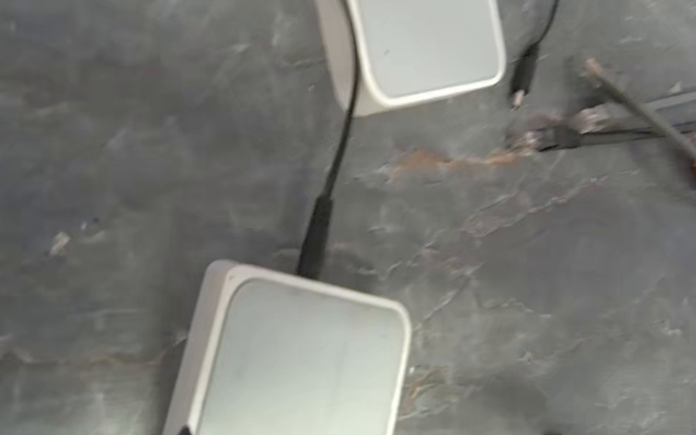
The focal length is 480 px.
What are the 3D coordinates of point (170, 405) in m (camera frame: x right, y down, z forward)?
(-0.052, 0.052, 0.147)

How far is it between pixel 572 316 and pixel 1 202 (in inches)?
9.73

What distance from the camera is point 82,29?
0.457 feet

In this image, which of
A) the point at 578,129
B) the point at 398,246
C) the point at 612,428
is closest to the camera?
the point at 398,246

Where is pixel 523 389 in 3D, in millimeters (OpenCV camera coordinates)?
(83, 75, 234)

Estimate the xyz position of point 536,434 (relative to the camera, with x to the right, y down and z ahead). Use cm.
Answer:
(9.1, 9.7, 23.8)

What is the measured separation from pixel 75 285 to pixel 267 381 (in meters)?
0.061

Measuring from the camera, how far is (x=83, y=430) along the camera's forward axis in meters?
0.142

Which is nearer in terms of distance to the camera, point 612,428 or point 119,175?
point 119,175

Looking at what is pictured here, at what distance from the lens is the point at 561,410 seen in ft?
0.815

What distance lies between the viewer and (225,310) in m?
0.138

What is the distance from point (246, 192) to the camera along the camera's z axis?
164 millimetres

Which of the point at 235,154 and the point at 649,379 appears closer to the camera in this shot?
the point at 235,154

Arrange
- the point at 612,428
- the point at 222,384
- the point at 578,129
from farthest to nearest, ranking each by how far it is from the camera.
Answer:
the point at 612,428, the point at 578,129, the point at 222,384

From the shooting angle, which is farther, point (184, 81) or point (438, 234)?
point (438, 234)

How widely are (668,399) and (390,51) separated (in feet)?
0.894

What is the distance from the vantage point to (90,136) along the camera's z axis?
0.463ft

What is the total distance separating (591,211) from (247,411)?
8.14 inches

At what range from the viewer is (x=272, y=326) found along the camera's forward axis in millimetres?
146

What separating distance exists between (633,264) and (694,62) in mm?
145

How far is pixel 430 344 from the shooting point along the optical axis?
0.673 ft

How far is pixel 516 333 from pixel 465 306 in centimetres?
3.6

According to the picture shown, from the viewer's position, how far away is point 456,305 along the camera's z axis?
0.213 metres
